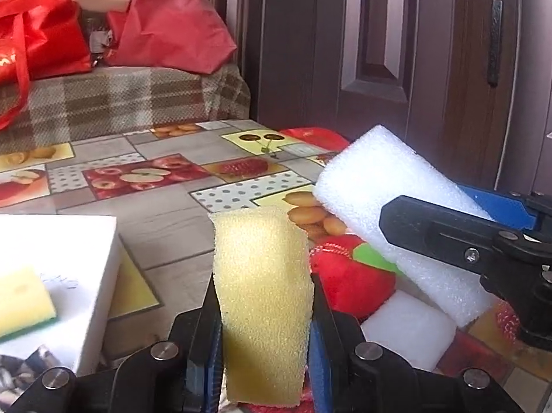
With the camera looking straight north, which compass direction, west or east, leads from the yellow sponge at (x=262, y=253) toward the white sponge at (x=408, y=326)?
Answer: east
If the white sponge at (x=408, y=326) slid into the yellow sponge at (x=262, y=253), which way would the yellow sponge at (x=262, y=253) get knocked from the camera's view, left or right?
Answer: left
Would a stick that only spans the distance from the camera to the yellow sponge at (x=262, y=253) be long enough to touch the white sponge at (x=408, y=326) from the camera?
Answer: no
